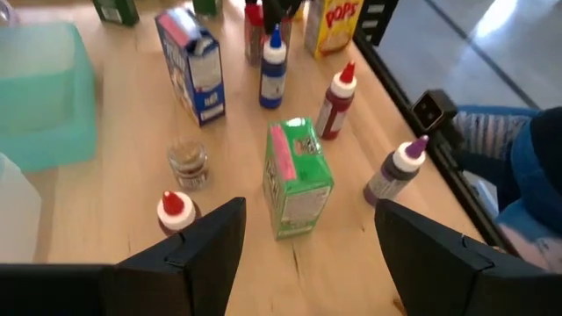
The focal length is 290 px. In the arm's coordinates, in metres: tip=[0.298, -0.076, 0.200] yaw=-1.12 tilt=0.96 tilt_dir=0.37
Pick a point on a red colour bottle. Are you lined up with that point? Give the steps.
Red colour bottle: at (337, 101)
Spot straight below the gripper: (270, 300)
Error right in the picture ~ 0.068 m
Error up in the picture ~ 0.203 m
Picture right, in the arm's axes = (cos(yaw), sin(yaw)) = (cos(-1.12), sin(-1.12)) = (0.436, -0.900)
Picture up, in the arm's axes = (-sin(yaw), cos(yaw)) = (0.900, 0.436)
Move = error right * picture right + error up * picture up = 0.068 * (0.436, -0.900) + 0.203 * (0.900, 0.436) = (0.212, 0.027) m
Target = tip + move = (0.298, -0.076) + (0.212, 0.027) = (0.510, -0.049) m
Distance to move = sqrt(0.212**2 + 0.027**2) = 0.214 m
Lined up (within 0.02 m)? 0.214 >= 0.02, so no
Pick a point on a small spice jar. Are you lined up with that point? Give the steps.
Small spice jar: at (188, 163)
Spot straight below the gripper: (270, 300)
Error right in the picture ~ -0.093 m
Error up in the picture ~ 0.120 m
Picture right, in the arm's axes = (cos(yaw), sin(yaw)) = (cos(-1.12), sin(-1.12)) = (0.436, -0.900)
Picture up, in the arm's axes = (-sin(yaw), cos(yaw)) = (0.900, 0.436)
Move = error right * picture right + error up * picture up = -0.093 * (0.436, -0.900) + 0.120 * (0.900, 0.436) = (0.067, 0.136) m
Target = tip + move = (0.298, -0.076) + (0.067, 0.136) = (0.365, 0.060) m
Distance to move = sqrt(0.067**2 + 0.136**2) = 0.152 m
Lined up (within 0.02 m)? 0.152 >= 0.02, so no
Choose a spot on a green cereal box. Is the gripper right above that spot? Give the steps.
Green cereal box: at (297, 175)
Spot straight below the gripper: (270, 300)
Error right in the picture ~ 0.010 m
Error up in the picture ~ 0.069 m
Picture right, in the arm's axes = (cos(yaw), sin(yaw)) = (cos(-1.12), sin(-1.12)) = (0.436, -0.900)
Picture up, in the arm's axes = (-sin(yaw), cos(yaw)) = (0.900, 0.436)
Move = error right * picture right + error up * picture up = 0.010 * (0.436, -0.900) + 0.069 * (0.900, 0.436) = (0.066, 0.021) m
Target = tip + move = (0.298, -0.076) + (0.066, 0.021) = (0.364, -0.055) m
Distance to move = sqrt(0.066**2 + 0.021**2) = 0.069 m
Lined up (within 0.02 m)? 0.069 >= 0.02, so no
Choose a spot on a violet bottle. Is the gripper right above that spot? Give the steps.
Violet bottle: at (395, 171)
Spot straight below the gripper: (270, 300)
Error right in the picture ~ 0.120 m
Error up in the picture ~ 0.110 m
Picture right, in the arm's axes = (cos(yaw), sin(yaw)) = (cos(-1.12), sin(-1.12)) = (0.436, -0.900)
Picture up, in the arm's axes = (-sin(yaw), cos(yaw)) = (0.900, 0.436)
Move = error right * picture right + error up * picture up = 0.120 * (0.436, -0.900) + 0.110 * (0.900, 0.436) = (0.151, -0.060) m
Target = tip + move = (0.298, -0.076) + (0.151, -0.060) = (0.449, -0.136) m
Distance to move = sqrt(0.151**2 + (-0.060)**2) = 0.162 m
Lined up (within 0.02 m)? 0.162 >= 0.02, so no
